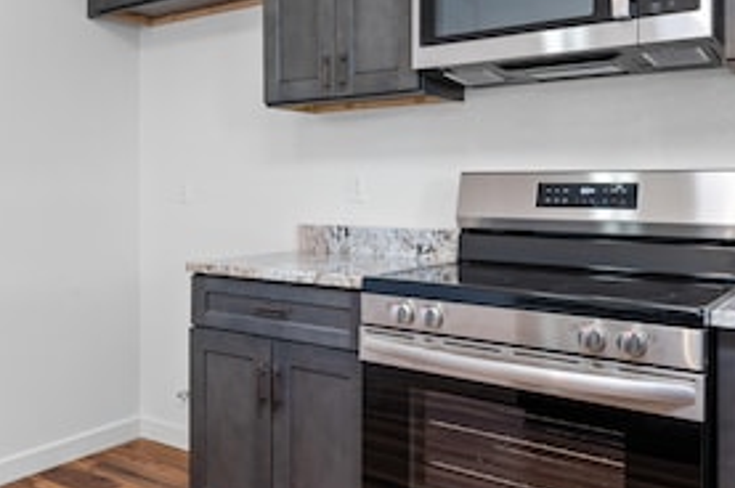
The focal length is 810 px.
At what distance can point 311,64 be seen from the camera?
2.69m

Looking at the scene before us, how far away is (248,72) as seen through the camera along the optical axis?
3.29 metres

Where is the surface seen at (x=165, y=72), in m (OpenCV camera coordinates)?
(-0.92, -0.78, 3.55)

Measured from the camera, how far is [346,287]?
2301mm

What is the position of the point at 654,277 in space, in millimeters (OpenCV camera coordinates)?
(757, 83, 2293)

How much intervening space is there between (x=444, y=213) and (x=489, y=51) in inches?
28.2

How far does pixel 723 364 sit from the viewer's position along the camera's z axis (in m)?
1.79

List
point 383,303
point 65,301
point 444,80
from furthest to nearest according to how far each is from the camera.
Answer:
point 65,301 → point 444,80 → point 383,303

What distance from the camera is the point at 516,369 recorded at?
1.94m

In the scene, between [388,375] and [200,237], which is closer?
[388,375]

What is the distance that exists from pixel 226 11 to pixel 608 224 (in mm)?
1831

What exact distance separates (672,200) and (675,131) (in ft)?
0.74

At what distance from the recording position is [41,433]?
3287 millimetres

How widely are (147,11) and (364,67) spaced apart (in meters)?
1.36

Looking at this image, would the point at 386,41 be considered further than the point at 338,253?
No

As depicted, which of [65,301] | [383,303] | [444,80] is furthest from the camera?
[65,301]

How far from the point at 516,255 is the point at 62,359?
1.98 m

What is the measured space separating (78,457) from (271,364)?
147 cm

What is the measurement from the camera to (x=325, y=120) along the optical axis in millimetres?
3103

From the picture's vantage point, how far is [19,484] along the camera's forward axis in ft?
10.3

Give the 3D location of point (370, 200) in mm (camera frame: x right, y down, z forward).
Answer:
(-2, -167, 3002)

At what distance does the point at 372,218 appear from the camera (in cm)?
300

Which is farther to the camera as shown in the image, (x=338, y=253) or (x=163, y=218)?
(x=163, y=218)
